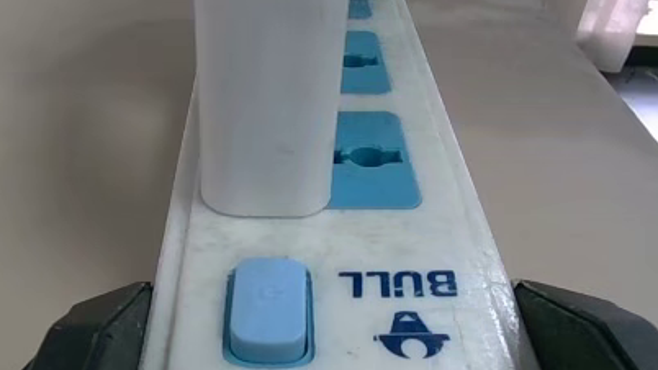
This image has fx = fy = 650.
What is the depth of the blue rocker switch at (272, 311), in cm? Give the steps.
Actual size ≈ 1.2 cm
Edges: (226, 311), (310, 311)
Size in the image = 310 - 226 = 84 px
Distance from the camera = focal length × actual size / size in the image = 650 × 1.2 / 84 = 9.3 cm
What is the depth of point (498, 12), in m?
0.25
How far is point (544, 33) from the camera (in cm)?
23.9
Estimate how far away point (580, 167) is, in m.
0.18
